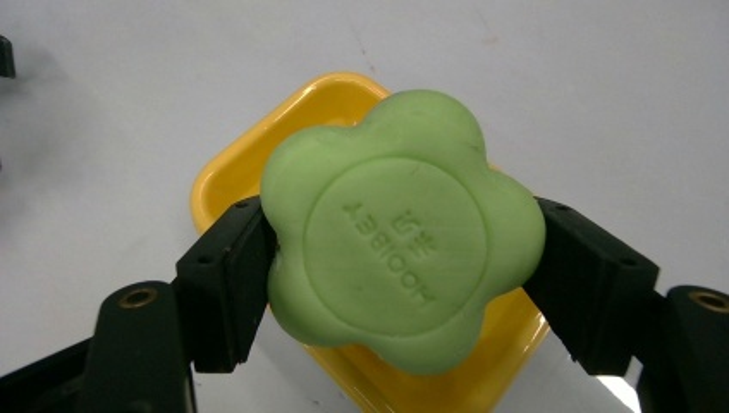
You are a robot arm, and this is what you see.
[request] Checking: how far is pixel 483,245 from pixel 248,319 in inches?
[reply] As the crow flies, pixel 483,245 to pixel 248,319 is 1.9 inches.
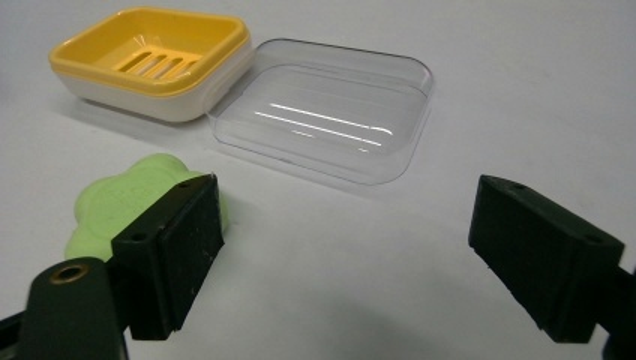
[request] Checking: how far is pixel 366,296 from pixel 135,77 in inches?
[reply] As the crow flies, pixel 366,296 to pixel 135,77 is 7.3 inches.
